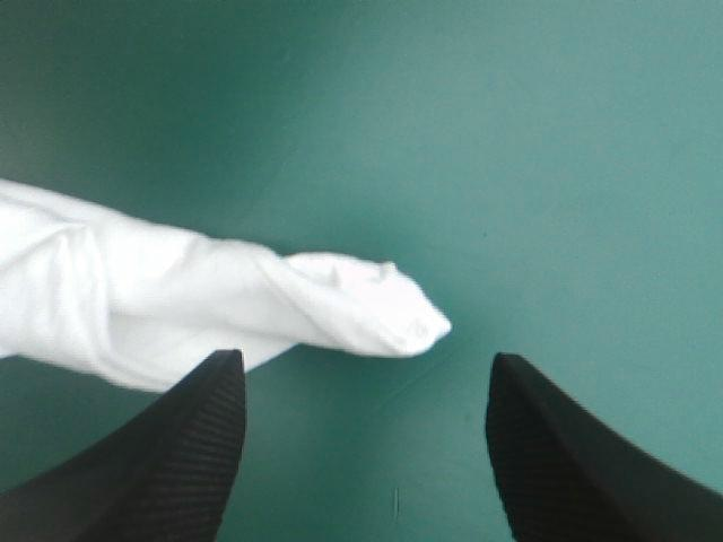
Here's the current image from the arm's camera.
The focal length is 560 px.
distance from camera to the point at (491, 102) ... 0.195 m
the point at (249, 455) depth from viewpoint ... 0.192 m
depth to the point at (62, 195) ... 0.192 m
